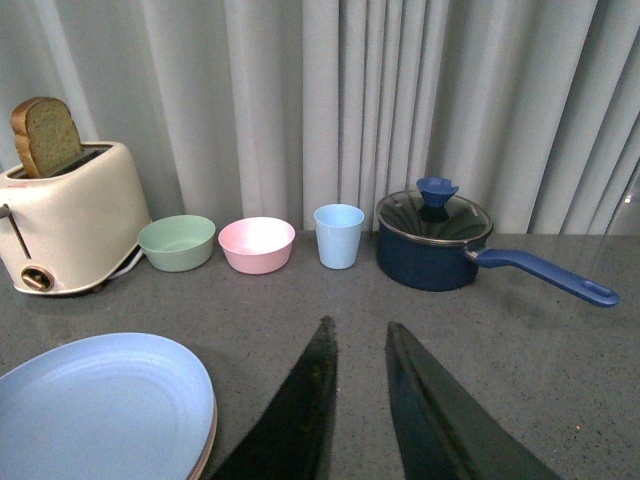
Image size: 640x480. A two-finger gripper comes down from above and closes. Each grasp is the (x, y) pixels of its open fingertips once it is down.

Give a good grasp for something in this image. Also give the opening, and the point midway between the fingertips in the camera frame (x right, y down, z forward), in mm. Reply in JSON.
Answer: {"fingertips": [[307, 239], [367, 244]], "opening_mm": 88, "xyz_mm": [25, -4, 592]}

